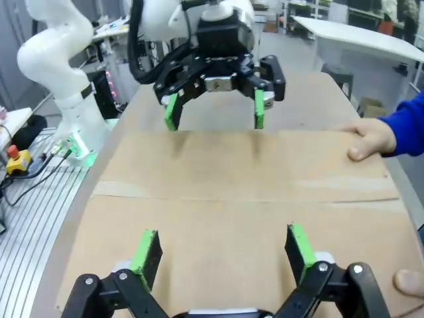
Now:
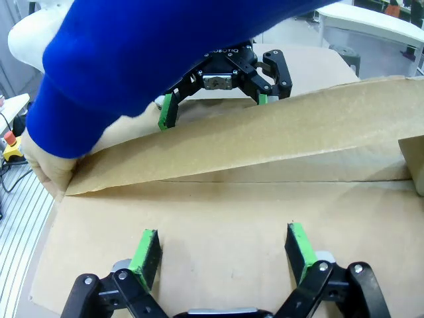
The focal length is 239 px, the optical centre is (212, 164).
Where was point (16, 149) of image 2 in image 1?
[20, 163]
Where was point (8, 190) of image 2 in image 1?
[11, 203]
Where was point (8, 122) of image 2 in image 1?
[12, 135]
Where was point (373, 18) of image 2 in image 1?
[366, 37]
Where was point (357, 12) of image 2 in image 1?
[350, 31]
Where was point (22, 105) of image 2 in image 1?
[24, 118]
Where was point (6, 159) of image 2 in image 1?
[9, 173]
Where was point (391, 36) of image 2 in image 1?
[384, 54]
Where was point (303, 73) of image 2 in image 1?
[298, 97]
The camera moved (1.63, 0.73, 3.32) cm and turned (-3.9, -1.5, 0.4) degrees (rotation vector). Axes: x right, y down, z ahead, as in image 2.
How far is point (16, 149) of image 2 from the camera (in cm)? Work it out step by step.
Match in image 1: (20, 163)
Lens distortion: too large to triangulate
Estimated depth ≈ 56.4 cm
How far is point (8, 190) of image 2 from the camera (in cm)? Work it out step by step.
Match in image 1: (11, 203)
Lens distortion: too large to triangulate
Estimated depth ≈ 51.7 cm
